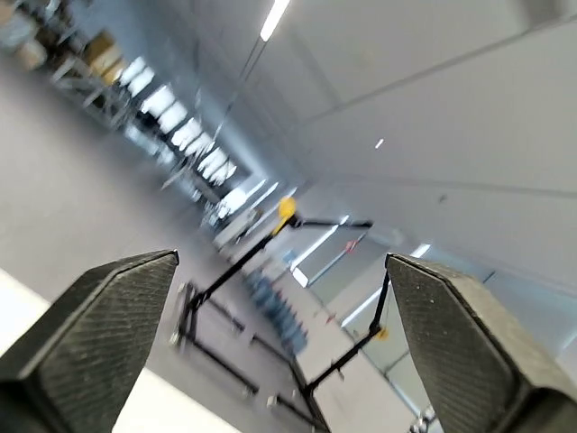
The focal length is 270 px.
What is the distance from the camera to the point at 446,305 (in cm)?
6.6

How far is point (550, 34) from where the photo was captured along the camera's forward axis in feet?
4.282

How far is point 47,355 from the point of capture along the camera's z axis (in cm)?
4.7

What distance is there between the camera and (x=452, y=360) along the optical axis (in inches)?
2.52

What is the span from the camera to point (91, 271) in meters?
0.071

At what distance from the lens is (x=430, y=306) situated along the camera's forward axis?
73 millimetres

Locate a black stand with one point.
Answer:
(236, 267)

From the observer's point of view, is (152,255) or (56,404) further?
(152,255)

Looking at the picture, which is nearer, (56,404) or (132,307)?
(56,404)

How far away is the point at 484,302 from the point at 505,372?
16 mm

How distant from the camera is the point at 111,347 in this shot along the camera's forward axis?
0.065 meters

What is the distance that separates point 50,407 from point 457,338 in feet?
0.267

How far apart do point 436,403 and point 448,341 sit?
1.8cm

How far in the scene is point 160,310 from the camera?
9.2cm

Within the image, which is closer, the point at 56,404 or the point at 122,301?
the point at 56,404

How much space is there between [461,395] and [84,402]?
0.080m

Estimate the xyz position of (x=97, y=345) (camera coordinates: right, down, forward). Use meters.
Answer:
(-0.042, 0.024, 0.060)

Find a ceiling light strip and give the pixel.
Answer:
(275, 18)

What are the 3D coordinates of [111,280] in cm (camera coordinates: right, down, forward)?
(-4.3, 1.1, 6.6)
